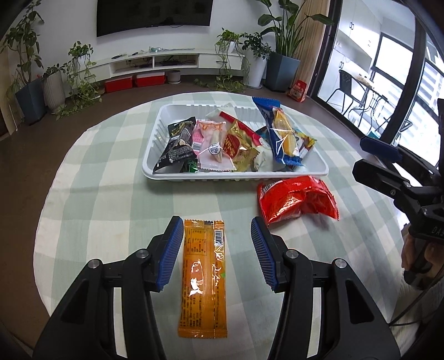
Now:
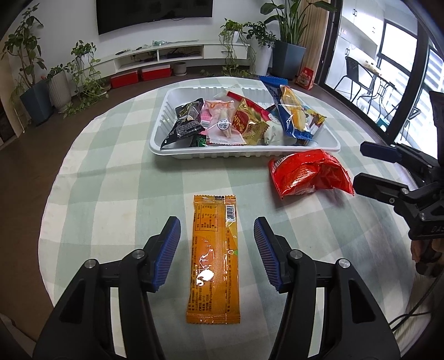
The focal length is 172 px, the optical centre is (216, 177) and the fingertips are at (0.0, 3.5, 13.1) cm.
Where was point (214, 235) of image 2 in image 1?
[204, 259]
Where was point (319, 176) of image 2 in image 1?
[305, 202]
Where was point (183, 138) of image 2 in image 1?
[175, 163]
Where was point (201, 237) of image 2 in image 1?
[191, 261]
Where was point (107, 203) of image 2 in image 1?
[101, 222]
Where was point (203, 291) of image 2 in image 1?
[193, 309]
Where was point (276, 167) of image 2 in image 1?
[264, 193]
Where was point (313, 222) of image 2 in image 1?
[297, 245]
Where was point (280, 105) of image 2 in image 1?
[272, 129]
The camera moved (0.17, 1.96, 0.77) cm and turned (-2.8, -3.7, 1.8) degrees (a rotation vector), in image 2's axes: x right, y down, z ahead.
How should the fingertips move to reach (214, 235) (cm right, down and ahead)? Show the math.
In image 1: (204, 259)
Lens distortion: too large to triangulate
Depth by eye ≈ 15.0 cm
Right of the camera ≈ -0.2 cm
Down from the camera ≈ 5.3 cm
From the fingertips = (right, down, depth) − fingertips = (-0.2, 5.3, 15.0) − (0.0, 3.5, 13.1) = (-0.2, 1.8, 1.9) cm
Would the fingertips close on that exact spot? no
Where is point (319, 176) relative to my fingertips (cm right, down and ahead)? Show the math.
In image 1: (305, 202)
Lens distortion: too large to triangulate
Depth by eye ≈ 17.3 cm
Right of the camera ≈ 11.9 cm
Down from the camera ≈ -0.1 cm
From the fingertips = (right, down, depth) − fingertips = (11.9, -0.1, 17.3) − (0.0, 3.5, 13.1) = (11.9, -3.6, 4.2) cm
Would the fingertips close on that exact spot? no
